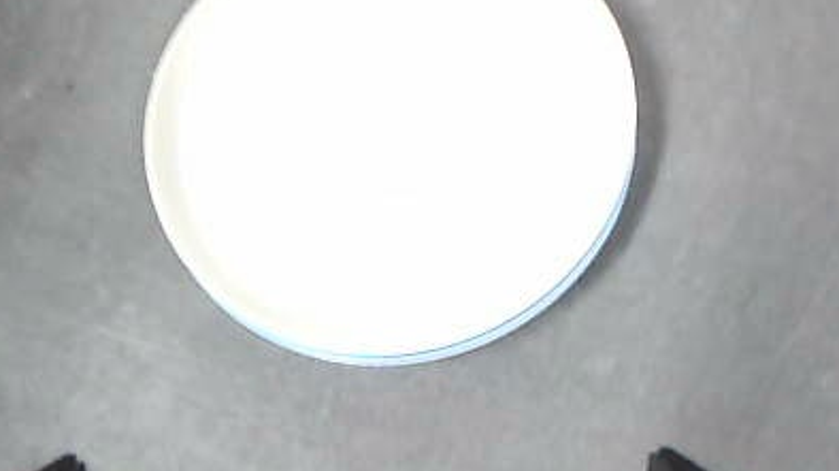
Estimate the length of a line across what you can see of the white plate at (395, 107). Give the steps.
True size ≈ 20.9 cm
Edge pixels: (145, 133), (633, 133)
Size in pixels = 633 − 145 = 488 px
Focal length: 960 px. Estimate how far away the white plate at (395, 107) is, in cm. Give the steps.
Distance from the camera = focal length × true size ÷ size in pixels = 960 × 20.9 ÷ 488 = 41.1 cm
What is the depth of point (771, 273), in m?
0.377
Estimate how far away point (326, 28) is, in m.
0.447
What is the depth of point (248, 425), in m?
0.389
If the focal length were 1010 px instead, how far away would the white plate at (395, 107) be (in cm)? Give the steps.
Distance from the camera = focal length × true size ÷ size in pixels = 1010 × 20.9 ÷ 488 = 43.3 cm
